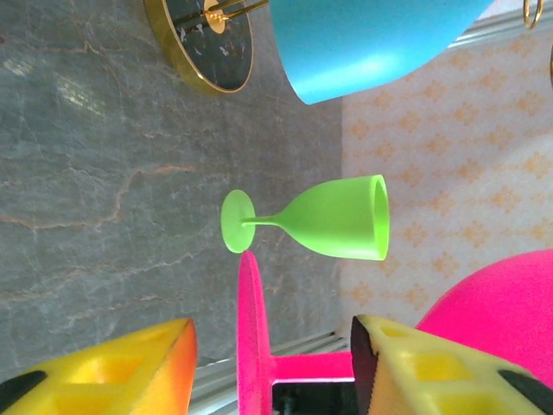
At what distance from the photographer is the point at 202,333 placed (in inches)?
13.25

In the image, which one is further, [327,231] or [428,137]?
[428,137]

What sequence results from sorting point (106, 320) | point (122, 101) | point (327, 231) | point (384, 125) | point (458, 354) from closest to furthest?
point (458, 354) < point (106, 320) < point (122, 101) < point (327, 231) < point (384, 125)

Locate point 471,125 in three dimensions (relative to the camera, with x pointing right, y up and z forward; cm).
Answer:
(46.5, 19.3, 78.7)

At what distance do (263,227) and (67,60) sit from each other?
29.5 cm

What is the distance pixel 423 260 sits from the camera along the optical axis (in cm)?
77.5

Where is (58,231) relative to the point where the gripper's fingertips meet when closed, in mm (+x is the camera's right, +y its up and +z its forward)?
(-138, 20, 122)

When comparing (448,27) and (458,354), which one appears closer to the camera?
(458,354)

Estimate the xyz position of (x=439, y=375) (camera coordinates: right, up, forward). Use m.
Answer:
(0.035, -0.035, 0.071)

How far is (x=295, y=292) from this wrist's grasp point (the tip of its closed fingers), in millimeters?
469

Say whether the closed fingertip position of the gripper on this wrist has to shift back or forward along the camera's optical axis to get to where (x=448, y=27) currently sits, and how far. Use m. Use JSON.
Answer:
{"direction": "forward", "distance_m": 0.074}

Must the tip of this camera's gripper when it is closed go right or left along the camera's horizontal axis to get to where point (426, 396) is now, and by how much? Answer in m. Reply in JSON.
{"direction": "right", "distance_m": 0.024}

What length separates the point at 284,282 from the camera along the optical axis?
51.4cm

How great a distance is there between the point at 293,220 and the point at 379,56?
0.199m

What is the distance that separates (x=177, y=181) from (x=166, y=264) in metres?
0.076

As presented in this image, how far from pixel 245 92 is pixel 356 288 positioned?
57.3 centimetres

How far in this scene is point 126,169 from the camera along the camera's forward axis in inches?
10.43

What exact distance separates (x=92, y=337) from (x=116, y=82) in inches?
7.40

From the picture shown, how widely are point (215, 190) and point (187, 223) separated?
59 mm

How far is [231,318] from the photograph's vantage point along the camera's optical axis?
15.08 inches

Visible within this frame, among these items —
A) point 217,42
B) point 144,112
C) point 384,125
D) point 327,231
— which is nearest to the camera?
point 144,112

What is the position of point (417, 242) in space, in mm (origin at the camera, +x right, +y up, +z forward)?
(339, -80, 789)

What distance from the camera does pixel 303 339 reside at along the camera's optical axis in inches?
23.20

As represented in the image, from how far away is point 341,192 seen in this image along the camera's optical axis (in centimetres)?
31.9

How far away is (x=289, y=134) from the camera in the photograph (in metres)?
0.558

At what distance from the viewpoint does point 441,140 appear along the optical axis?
811 mm

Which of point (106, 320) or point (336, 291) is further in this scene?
point (336, 291)
